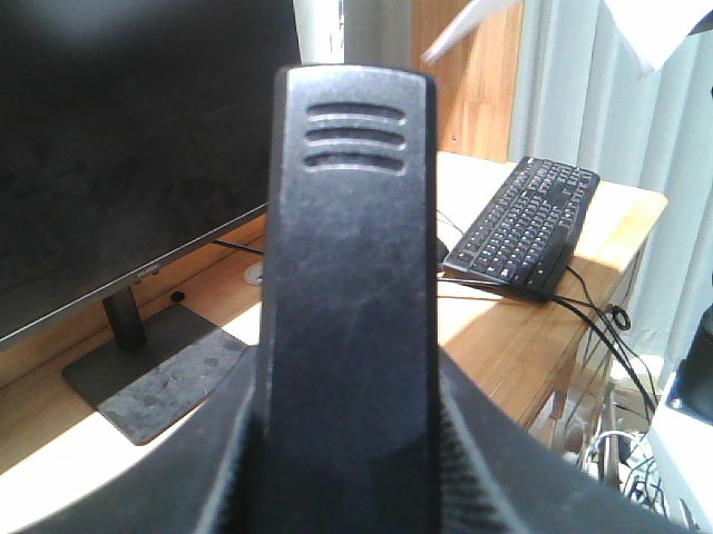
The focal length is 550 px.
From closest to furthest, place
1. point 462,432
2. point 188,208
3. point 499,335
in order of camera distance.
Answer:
1. point 462,432
2. point 188,208
3. point 499,335

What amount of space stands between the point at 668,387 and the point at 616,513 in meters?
0.674

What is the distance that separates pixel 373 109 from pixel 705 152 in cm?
137.4

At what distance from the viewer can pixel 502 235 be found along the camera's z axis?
82.3 cm

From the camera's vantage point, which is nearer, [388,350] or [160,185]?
[388,350]

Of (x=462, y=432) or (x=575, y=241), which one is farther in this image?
(x=575, y=241)

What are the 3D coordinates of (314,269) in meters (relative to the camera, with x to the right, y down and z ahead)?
(-0.004, 0.004, 0.096)

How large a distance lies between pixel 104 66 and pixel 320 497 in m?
0.481

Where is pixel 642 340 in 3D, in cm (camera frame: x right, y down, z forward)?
(82.1, 26.0, 150.6)

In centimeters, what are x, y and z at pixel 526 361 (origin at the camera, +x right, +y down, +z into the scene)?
(21.6, 13.4, 63.9)

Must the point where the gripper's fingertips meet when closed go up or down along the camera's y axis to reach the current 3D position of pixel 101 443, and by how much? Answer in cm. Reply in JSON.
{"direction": "down", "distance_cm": 18.5}

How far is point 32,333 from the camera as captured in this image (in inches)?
19.30

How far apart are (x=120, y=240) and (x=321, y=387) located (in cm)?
48.7

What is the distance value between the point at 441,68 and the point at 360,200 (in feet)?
3.569

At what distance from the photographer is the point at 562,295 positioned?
2.409ft

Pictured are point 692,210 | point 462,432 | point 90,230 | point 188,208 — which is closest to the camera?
point 462,432

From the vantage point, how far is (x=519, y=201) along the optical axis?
906mm

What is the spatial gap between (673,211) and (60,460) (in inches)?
52.61

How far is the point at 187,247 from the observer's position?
1.951 feet

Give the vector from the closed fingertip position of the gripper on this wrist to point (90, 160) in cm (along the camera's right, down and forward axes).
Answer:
(-21.8, -10.4, 37.0)

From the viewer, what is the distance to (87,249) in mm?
508

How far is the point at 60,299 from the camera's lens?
501 mm

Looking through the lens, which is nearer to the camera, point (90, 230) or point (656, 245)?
point (90, 230)

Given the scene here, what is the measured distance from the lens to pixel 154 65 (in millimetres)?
514

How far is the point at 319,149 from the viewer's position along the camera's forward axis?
0.102 metres

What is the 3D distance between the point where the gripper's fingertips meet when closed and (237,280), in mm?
714

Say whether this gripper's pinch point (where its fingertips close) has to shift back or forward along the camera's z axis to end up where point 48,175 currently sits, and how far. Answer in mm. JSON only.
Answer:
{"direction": "forward", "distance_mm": 346}
